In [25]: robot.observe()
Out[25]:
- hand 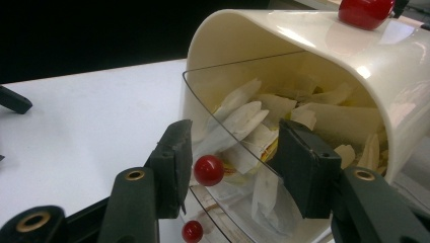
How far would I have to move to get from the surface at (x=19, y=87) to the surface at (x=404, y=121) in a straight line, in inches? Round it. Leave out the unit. 18
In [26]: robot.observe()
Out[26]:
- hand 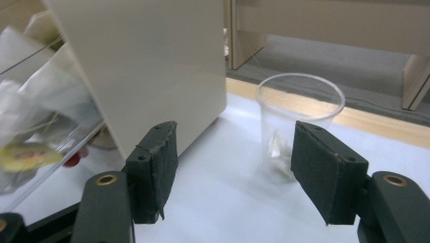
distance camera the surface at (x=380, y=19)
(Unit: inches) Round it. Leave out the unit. 44
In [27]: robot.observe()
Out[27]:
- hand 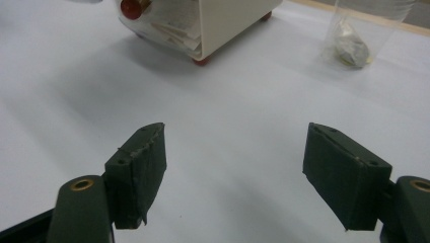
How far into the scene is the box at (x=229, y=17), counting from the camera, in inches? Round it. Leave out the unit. 8
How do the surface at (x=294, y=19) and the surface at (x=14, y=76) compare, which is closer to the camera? surface at (x=14, y=76)
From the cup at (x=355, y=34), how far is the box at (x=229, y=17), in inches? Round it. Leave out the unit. 5
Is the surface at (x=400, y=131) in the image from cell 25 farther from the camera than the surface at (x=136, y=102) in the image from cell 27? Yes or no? no
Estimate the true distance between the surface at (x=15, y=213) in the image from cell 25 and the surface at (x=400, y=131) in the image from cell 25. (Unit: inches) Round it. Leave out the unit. 12
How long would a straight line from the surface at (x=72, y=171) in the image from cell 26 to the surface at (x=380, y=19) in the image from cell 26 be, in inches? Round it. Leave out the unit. 57
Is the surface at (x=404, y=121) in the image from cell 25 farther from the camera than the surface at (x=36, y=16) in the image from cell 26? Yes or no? no
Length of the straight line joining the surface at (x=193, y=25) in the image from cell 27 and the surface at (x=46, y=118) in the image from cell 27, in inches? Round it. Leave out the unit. 6
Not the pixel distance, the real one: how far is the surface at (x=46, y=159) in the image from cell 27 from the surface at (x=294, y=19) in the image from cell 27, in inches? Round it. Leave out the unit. 12
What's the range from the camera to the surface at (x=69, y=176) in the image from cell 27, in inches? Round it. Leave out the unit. 6
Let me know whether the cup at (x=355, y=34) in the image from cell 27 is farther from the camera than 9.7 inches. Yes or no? no
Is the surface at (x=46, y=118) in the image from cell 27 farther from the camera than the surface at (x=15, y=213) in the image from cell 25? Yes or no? no
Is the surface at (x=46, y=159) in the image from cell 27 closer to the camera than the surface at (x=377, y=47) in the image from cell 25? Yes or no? no
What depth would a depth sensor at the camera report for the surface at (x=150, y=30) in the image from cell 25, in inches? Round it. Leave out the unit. 28
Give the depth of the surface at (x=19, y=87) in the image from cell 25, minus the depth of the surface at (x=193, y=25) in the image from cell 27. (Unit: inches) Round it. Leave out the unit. 7
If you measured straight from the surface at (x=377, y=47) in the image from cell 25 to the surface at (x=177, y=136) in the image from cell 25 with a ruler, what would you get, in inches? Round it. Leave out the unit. 4
